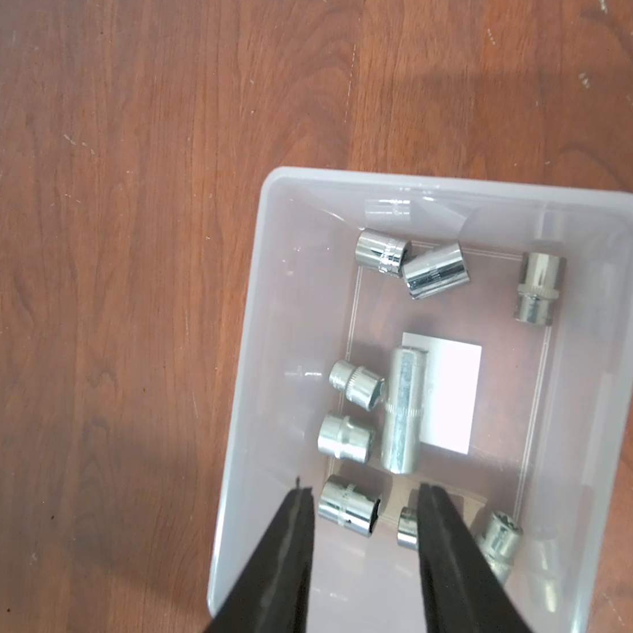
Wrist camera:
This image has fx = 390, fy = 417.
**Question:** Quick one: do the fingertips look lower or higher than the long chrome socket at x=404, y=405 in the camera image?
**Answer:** In the camera image, the fingertips appear lower than the long chrome socket at x=404, y=405.

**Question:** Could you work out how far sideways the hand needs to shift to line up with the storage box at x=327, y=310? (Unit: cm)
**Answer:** Roughly 1.9 cm left for the storage box.

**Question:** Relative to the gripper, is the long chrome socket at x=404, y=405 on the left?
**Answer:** no

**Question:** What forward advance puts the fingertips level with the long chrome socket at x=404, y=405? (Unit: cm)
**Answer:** About 7.6 cm, forward only.

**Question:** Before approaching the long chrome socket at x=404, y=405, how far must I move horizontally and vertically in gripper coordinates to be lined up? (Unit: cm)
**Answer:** Move 1.5 cm right and 3.6 cm down.

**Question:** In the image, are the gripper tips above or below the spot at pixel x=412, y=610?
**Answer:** In the image, the gripper tips are above the spot at pixel x=412, y=610.

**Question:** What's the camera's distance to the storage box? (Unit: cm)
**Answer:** 16.7 cm.

